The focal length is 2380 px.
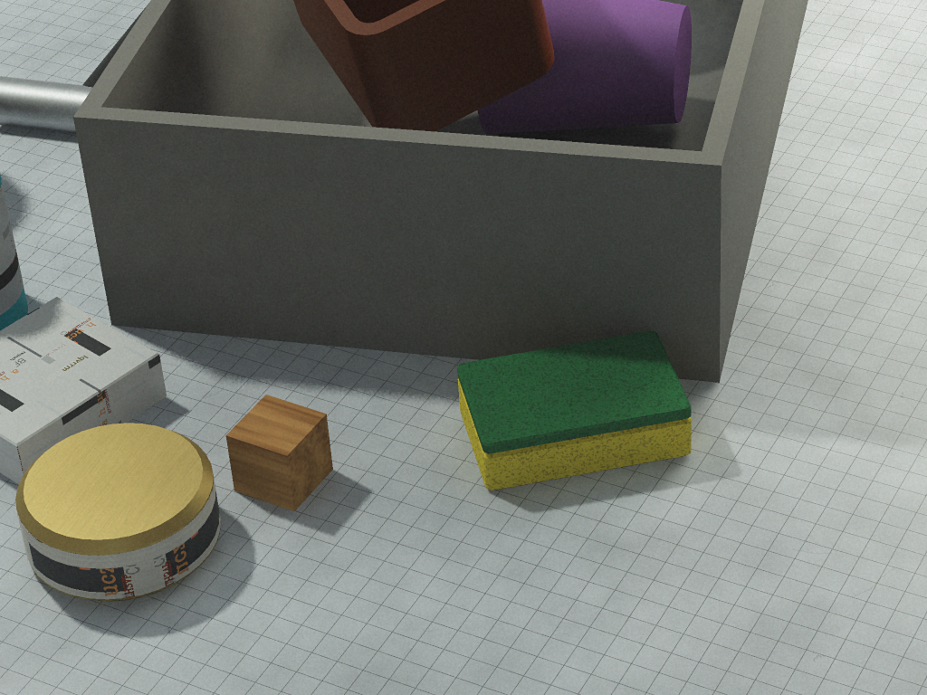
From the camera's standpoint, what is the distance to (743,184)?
44.55 inches

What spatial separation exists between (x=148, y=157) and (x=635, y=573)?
0.987 ft

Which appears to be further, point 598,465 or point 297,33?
point 297,33

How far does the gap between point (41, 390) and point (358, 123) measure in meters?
0.289

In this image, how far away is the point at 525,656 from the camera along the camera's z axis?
3.189ft

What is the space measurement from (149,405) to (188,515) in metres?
0.123

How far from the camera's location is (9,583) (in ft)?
3.365

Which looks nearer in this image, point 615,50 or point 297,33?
point 615,50

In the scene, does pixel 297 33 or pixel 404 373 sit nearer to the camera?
pixel 404 373

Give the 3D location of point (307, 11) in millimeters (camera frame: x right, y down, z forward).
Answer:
(-79, -170, 1206)

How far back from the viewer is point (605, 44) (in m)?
1.220

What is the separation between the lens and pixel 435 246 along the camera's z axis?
1.097 meters

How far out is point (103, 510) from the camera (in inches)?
39.61

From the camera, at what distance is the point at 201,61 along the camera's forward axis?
1.235m

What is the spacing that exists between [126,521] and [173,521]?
0.065ft

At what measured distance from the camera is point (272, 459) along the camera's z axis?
1039 millimetres

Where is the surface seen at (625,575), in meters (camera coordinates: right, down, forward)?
(0.069, 0.097, 1.007)
